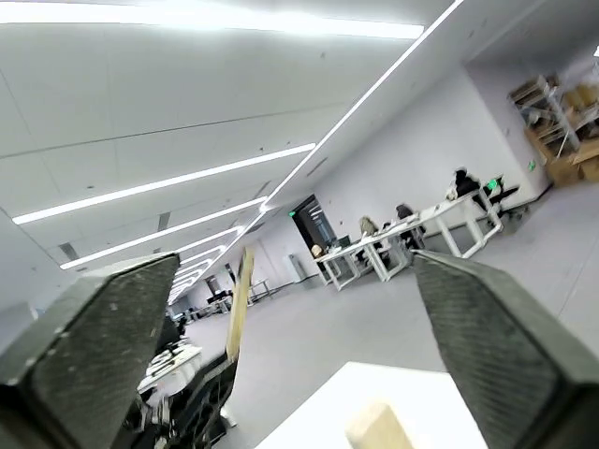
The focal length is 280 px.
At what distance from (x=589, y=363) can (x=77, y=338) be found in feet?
0.296

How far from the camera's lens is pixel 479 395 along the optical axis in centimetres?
6.6

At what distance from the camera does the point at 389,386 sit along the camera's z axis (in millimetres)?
618

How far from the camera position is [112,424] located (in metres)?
0.065

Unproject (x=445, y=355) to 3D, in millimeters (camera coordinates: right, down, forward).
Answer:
(42, 32, 80)

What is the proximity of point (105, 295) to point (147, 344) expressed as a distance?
0.078 ft

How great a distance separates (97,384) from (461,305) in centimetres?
8.5

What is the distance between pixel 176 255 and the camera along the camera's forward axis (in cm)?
9.5

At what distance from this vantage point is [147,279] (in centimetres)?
7.9

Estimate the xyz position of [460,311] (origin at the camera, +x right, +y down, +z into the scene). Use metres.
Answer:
(0.041, 0.017, 0.071)

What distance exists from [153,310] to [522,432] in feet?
0.295

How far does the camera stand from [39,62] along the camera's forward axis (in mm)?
1638

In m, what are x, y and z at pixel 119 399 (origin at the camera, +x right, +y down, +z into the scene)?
(-0.042, 0.037, 0.067)

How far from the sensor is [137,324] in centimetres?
7.5

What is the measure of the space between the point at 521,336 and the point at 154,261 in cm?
9.0

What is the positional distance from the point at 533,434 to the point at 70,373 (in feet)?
0.281

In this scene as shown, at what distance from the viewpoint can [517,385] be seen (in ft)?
0.174

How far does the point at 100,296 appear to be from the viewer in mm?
62
